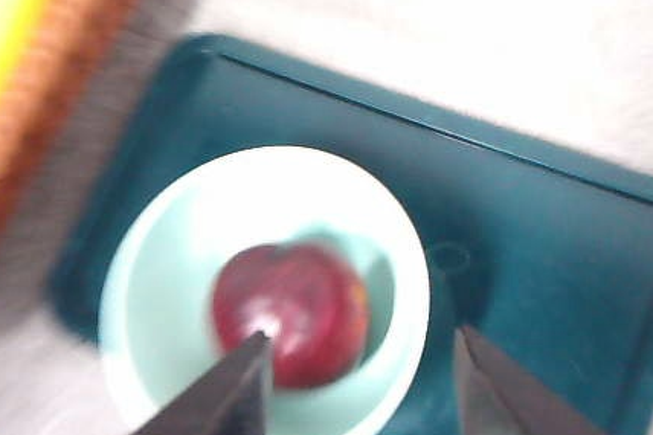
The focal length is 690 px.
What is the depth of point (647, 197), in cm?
28.4
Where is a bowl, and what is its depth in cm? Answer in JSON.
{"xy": [275, 193], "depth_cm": 28.7}
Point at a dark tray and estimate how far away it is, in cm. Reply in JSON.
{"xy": [569, 254], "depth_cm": 28.8}
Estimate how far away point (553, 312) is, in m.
0.283
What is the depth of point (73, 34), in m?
0.320
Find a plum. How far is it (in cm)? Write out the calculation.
Position in the image: (295, 292)
Edges: (214, 315), (369, 315)
Span in the image = 369 - 214 = 155 px
Actual span: about 5.9 cm
Distance = focal length * actual span / span in the image = 690 * 5.9 / 155 = 26.3 cm
